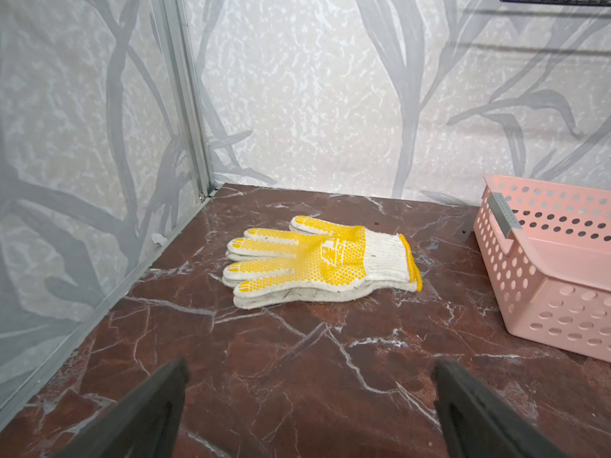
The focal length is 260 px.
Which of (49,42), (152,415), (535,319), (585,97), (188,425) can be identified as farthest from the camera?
(585,97)

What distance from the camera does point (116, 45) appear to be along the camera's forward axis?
0.329 meters

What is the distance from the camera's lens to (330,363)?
229 mm

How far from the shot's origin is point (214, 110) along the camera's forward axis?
0.469m

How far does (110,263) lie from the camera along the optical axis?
0.346 metres

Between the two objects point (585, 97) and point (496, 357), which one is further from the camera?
point (585, 97)

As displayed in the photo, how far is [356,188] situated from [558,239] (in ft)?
1.032

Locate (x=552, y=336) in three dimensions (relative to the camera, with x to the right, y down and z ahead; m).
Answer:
(0.230, 0.093, 0.235)

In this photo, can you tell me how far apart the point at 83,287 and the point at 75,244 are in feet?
0.167

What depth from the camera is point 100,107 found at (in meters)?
0.315

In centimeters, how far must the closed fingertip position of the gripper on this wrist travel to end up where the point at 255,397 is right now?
14.1

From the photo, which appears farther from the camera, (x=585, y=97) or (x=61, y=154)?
(x=585, y=97)

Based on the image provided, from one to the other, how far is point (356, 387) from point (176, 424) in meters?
0.162

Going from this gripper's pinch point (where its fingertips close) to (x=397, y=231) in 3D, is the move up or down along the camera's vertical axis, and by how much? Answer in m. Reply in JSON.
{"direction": "up", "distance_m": 0.046}

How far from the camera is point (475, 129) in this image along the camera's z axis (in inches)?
16.93

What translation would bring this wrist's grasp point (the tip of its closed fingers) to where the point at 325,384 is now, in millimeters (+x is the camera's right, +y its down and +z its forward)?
(15, 72, 119)

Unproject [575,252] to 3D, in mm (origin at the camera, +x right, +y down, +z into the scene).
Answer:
(376, 31, 352)

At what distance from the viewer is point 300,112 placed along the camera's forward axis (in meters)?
0.452

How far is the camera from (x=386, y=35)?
38.3cm

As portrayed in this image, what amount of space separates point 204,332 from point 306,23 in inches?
16.54

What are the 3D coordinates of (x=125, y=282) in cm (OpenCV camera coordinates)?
(-25.2, 7.0, 36.4)

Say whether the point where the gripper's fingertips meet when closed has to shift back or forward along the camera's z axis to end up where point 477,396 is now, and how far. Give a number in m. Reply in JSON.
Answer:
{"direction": "back", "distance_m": 0.023}

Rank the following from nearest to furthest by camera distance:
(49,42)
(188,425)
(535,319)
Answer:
(188,425), (535,319), (49,42)

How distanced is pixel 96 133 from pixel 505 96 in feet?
1.911

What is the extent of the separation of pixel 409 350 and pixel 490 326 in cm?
9.7

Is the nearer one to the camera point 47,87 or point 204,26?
point 47,87

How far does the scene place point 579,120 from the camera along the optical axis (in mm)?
405
